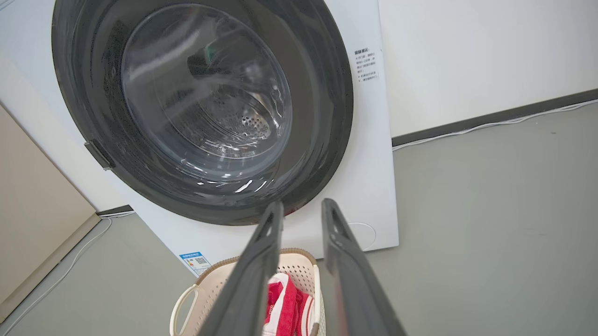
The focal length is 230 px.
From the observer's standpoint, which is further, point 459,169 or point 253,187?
point 459,169

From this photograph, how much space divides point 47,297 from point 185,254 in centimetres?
80.1

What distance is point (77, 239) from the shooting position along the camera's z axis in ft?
3.675

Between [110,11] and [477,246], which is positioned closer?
[110,11]

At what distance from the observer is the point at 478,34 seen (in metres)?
0.693

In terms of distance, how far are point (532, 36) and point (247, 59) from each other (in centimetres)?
92.8

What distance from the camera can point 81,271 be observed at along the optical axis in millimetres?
937

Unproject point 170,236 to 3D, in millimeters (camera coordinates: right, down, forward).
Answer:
(-336, 177, 594)

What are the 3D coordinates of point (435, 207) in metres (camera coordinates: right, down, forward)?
(0.400, 0.114, 0.660)

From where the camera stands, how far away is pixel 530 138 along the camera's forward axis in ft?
2.504

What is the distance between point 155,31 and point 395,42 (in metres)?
0.683

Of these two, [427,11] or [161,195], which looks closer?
[161,195]

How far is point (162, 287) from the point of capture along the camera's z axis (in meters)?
0.737

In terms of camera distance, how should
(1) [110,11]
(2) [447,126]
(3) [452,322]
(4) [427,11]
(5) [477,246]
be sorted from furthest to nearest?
(2) [447,126] > (4) [427,11] > (5) [477,246] > (3) [452,322] > (1) [110,11]

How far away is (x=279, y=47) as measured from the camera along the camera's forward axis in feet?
1.011

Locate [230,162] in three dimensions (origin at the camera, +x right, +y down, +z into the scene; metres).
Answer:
(-0.139, -0.013, 0.466)

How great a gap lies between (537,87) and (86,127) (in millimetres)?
1308

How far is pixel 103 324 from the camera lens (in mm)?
681

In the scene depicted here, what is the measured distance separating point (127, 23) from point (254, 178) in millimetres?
306

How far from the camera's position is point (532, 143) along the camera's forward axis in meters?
0.740

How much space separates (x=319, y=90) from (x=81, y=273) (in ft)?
4.107

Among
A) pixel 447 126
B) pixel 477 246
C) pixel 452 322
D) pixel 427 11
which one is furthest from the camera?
pixel 447 126

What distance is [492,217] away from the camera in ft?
1.912
